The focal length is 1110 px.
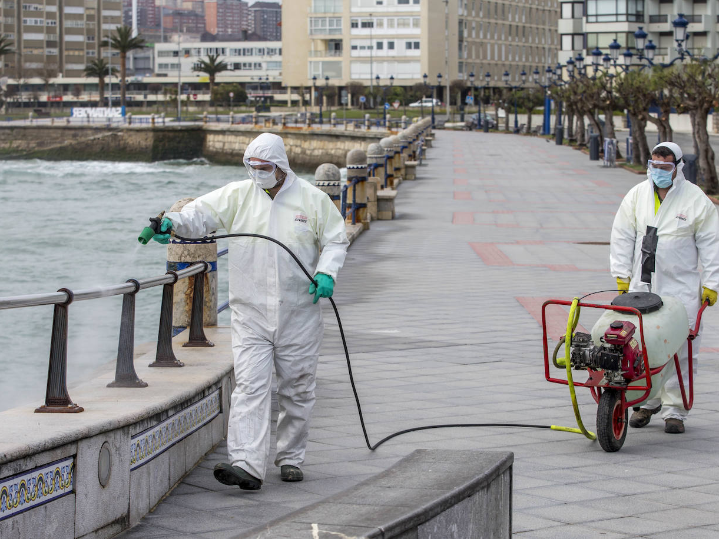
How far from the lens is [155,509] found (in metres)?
4.95

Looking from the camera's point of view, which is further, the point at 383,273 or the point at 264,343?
the point at 383,273

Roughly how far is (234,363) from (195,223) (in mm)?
704

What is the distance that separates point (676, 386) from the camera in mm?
6459

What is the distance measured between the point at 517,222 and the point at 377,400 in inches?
522

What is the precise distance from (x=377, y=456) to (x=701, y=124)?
2158cm

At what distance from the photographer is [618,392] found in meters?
5.95

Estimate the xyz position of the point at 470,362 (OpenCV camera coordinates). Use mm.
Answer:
(862, 723, 8581)

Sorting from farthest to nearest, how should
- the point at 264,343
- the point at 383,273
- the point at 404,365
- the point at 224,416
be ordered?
the point at 383,273
the point at 404,365
the point at 224,416
the point at 264,343

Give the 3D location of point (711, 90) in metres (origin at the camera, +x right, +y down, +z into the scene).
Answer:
(8.71, -4.44, 27.44)

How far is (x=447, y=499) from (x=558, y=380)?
2908 mm

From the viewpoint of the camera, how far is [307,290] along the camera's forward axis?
528cm

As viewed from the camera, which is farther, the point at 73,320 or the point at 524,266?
the point at 73,320

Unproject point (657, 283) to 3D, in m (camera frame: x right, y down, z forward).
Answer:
(1.74, 0.08, 6.48)

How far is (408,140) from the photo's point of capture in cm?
3555

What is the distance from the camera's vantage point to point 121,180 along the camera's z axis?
2806 inches

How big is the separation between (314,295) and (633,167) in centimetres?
3096

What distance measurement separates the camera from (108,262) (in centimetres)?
3373

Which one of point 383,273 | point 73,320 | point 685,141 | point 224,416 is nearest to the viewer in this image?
point 224,416

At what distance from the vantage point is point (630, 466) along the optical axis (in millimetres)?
5750

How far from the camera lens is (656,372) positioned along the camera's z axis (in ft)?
19.5

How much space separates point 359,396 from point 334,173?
8860 millimetres
